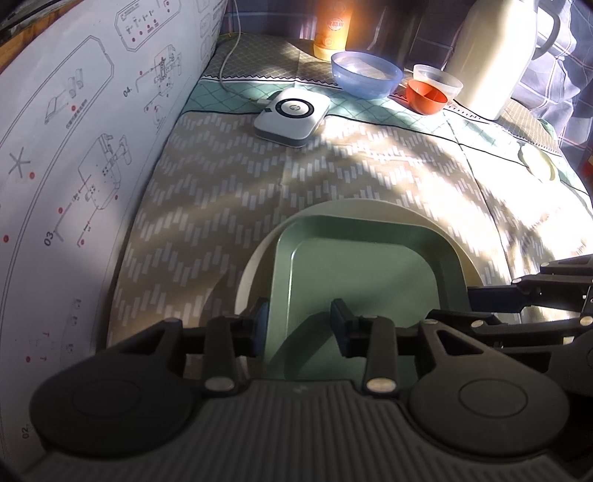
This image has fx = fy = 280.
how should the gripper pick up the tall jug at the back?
Keep it upright and grip it by its handle, in case there's liquid inside.

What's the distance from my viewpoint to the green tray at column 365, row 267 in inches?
roughly 7.7in

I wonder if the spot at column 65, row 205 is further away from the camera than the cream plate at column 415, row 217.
no

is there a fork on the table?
No, I don't see a fork on the table.

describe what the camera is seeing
A black gripper is over a green tray resting on a round cream plate, on a patterned cloth with bowls, a bottle and a pale jug at the back.

